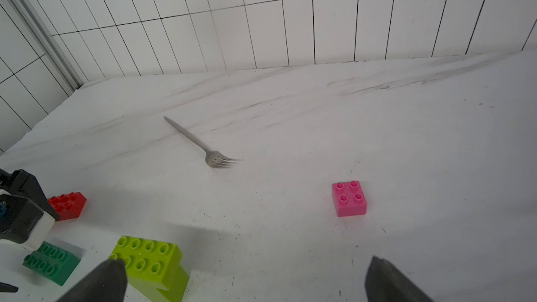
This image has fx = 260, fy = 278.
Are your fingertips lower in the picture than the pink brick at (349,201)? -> yes
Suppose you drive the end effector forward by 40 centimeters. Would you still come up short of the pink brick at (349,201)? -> no
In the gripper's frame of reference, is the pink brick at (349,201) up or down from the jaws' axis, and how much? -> down by 11.1 centimeters
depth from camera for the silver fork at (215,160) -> 41.1 centimeters
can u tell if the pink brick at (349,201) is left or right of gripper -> right
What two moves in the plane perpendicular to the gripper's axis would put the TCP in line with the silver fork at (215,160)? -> left by 5.1 centimeters; down by 13.9 centimeters
